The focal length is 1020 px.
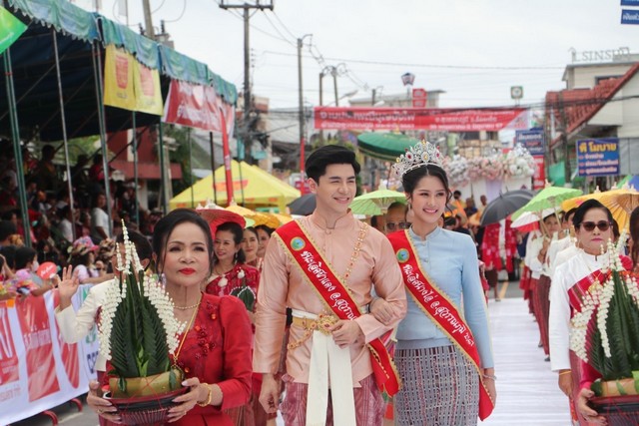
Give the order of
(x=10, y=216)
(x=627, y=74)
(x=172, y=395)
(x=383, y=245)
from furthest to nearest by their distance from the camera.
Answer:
(x=627, y=74), (x=10, y=216), (x=383, y=245), (x=172, y=395)

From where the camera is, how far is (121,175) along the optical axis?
69.0 feet

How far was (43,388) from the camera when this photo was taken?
27.6 feet

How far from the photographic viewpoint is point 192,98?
1479 centimetres

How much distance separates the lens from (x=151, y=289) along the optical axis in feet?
11.4

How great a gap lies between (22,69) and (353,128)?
72.1 ft

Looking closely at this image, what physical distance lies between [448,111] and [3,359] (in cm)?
2802

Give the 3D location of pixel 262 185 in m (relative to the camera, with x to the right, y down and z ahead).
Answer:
(-1.10, -0.53, 19.50)

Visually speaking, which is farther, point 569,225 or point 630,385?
point 569,225

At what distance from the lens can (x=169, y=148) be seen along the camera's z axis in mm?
28438

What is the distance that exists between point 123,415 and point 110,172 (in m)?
17.0

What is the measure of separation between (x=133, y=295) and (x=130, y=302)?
0.03m

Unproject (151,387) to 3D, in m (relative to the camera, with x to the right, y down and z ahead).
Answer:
(-0.56, 0.58, 3.37)

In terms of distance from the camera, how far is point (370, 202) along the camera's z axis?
988cm

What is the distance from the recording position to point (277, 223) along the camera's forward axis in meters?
9.81

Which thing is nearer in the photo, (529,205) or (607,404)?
(607,404)

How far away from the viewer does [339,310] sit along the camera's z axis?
428 centimetres

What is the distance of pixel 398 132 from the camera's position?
1319 inches

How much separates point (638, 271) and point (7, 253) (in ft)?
20.6

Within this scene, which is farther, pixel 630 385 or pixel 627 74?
pixel 627 74

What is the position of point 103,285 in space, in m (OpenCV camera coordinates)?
(-1.16, 0.39, 5.49)

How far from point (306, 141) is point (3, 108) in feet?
140

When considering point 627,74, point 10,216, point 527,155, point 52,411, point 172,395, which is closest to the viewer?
point 172,395
